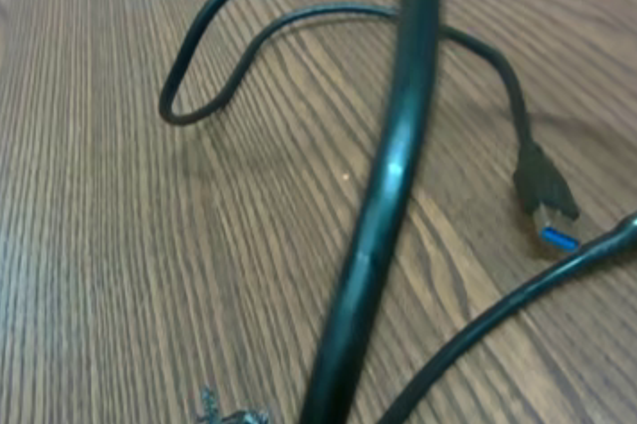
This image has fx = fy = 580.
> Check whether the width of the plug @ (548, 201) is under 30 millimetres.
Yes
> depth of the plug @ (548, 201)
18.5 centimetres from the camera.
